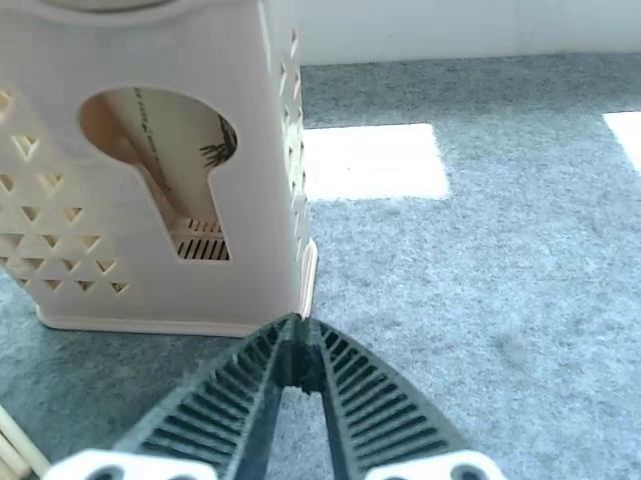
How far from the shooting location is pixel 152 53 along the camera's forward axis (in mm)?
117

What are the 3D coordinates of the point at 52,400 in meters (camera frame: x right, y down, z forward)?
(-0.125, 0.071, 0.203)

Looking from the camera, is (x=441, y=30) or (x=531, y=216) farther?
(x=441, y=30)

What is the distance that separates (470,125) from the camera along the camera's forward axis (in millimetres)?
354

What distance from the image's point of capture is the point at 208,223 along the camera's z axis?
0.586 ft

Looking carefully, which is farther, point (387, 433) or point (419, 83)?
point (419, 83)

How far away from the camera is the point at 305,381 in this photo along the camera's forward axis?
4.70 inches

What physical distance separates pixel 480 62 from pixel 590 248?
0.788 feet

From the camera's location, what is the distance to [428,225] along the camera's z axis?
0.277 m

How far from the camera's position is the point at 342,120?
0.361m

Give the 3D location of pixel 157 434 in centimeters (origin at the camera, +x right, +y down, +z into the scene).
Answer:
(-3.1, 3.5, 8.1)

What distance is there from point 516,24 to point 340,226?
11.44 inches

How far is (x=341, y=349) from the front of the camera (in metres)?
0.114

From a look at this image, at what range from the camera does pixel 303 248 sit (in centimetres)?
22.6

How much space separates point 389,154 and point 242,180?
0.196m

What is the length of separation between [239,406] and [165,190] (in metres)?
0.101

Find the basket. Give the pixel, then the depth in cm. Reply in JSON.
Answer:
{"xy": [150, 159], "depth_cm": 15.5}

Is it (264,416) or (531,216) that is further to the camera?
(531,216)
